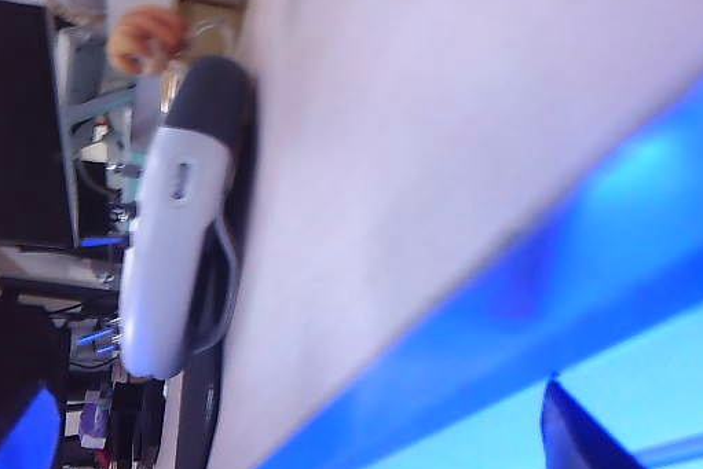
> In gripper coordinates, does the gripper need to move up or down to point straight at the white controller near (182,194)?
down
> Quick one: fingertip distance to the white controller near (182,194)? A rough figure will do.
9 inches
